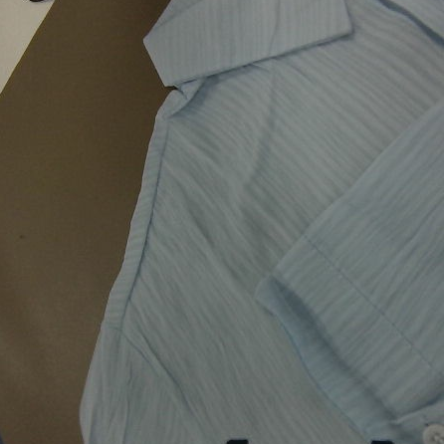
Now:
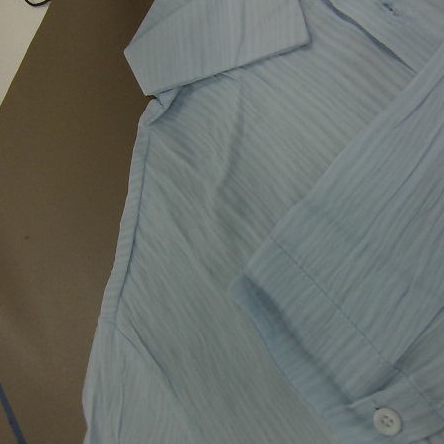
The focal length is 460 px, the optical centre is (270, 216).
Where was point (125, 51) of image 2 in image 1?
[145, 40]
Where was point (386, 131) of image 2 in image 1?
[439, 125]
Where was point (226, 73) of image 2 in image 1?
[257, 64]
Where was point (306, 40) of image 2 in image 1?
[348, 30]
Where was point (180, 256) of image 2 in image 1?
[199, 257]
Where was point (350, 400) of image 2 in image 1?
[395, 415]
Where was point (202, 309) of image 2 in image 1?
[223, 315]
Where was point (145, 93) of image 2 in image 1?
[165, 84]
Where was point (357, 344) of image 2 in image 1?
[404, 354]
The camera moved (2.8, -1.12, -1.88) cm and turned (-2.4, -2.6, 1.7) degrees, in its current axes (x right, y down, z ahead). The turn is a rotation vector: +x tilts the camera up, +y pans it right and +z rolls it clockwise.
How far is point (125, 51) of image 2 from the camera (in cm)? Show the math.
In image 1: (145, 40)
Lens distortion: small
With the camera's turn undone = (145, 40) rotated by (2.4, 2.6, -1.7) degrees = (160, 23)
Parallax in x = 160 - 125 = 35 px
Pixels from centre = 160 - 270 = -110 px
Depth = (focal length * move right - pixels from centre * move ahead) / parallax = (460 * 2.8 - (-110) * (-1.88)) / 35 = (1288 - 206.8) / 35 = 1081.2 / 35 = 30.9 cm
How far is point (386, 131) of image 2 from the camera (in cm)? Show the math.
In image 1: (439, 125)
Lens distortion: small
With the camera's turn undone = (439, 125) rotated by (2.4, 2.6, -1.7) degrees = (462, 98)
Parallax in x = 462 - 386 = 76 px
Pixels from centre = 462 - 270 = 192 px
Depth = (focal length * move right - pixels from centre * move ahead) / parallax = (460 * 2.8 - 192 * (-1.88)) / 76 = (1288 - (-360.96)) / 76 = 1648.96 / 76 = 21.7 cm
